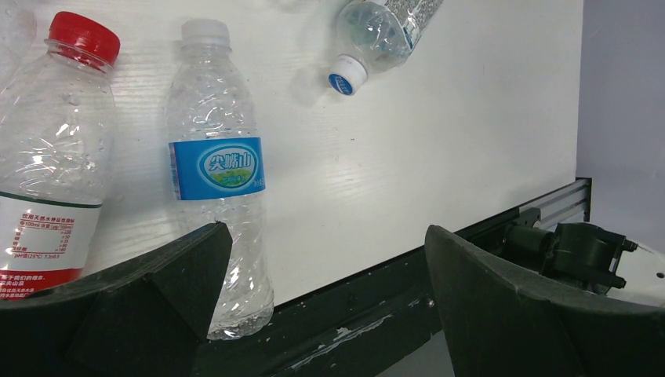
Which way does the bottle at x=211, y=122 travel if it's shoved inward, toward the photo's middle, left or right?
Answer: Right
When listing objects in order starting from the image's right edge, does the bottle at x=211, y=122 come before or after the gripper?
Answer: After
